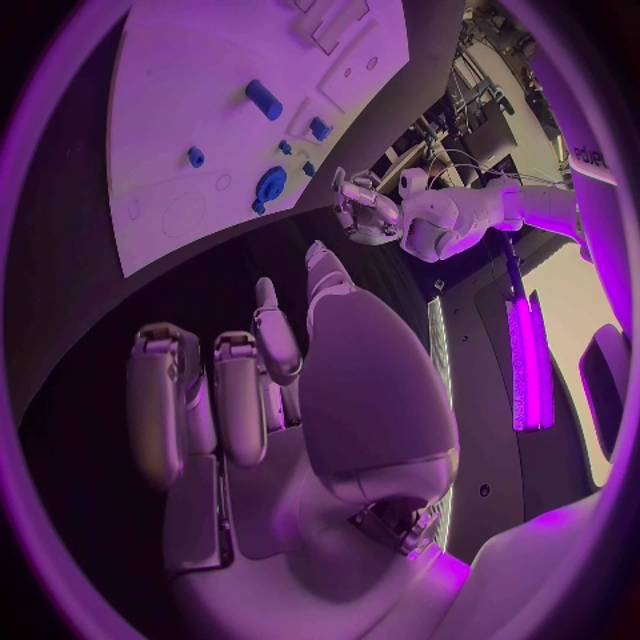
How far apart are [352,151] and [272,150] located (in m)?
0.292

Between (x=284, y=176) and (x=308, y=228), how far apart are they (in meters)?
0.731

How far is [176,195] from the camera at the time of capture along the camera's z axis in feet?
0.473

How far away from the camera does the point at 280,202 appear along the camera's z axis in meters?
0.358

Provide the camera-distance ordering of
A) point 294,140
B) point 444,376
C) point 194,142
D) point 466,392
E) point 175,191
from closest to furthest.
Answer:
point 194,142, point 175,191, point 294,140, point 466,392, point 444,376

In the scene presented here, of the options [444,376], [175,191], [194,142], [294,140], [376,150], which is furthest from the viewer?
[444,376]

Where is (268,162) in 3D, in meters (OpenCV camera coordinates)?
(-0.070, -0.191, 0.227)

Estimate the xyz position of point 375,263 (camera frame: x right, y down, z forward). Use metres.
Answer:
(0.549, -0.410, 1.552)

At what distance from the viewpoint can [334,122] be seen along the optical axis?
0.235 m

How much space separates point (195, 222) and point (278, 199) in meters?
0.189

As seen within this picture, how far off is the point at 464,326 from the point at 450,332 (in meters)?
0.187

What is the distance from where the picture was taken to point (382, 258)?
1.735 meters

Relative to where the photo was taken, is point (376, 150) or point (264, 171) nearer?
point (264, 171)

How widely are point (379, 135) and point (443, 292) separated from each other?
2553 mm

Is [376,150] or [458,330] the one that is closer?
[376,150]

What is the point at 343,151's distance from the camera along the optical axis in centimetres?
36.0

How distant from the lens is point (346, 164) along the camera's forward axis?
439 millimetres

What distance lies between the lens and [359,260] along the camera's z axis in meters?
1.330

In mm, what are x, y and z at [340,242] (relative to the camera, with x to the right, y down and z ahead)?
(180, -436, 1210)

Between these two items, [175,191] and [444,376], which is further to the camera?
[444,376]

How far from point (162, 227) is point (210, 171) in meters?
0.080

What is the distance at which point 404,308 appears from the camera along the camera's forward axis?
65.75 inches

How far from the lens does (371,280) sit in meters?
1.347
